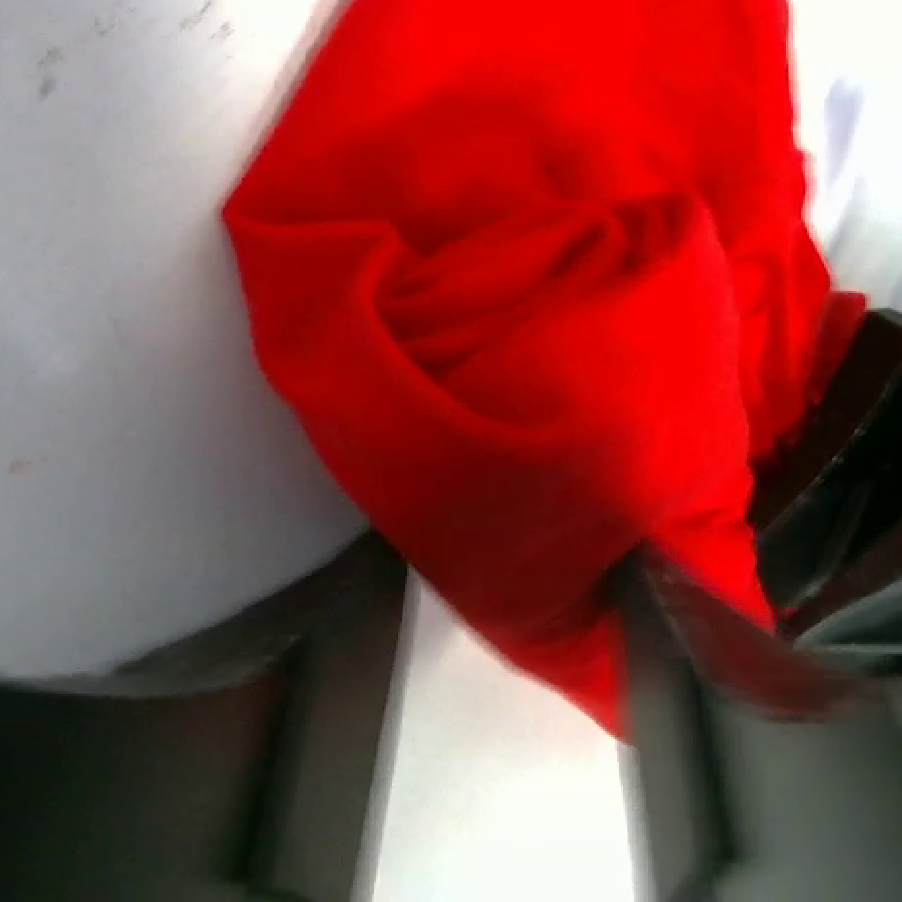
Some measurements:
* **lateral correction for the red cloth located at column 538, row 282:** 0.5 cm right.
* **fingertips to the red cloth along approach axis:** 1.3 cm.
